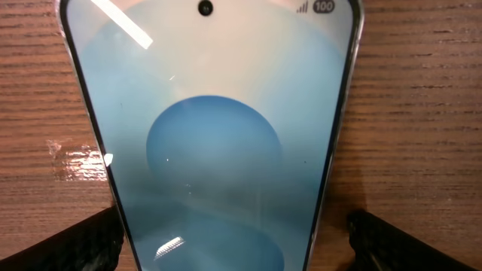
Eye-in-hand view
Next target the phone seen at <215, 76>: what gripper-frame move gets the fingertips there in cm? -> left by 0.6 cm, then up by 5.8 cm, then back by 0.6 cm
